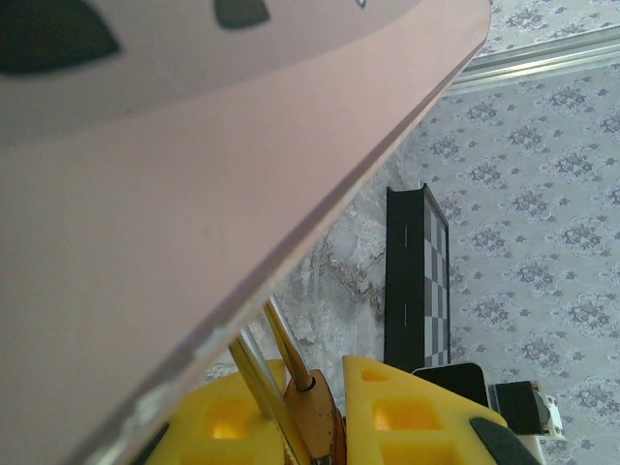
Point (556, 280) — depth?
0.57 m
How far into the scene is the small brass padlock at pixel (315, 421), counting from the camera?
0.08 m
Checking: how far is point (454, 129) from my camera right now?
0.69 m
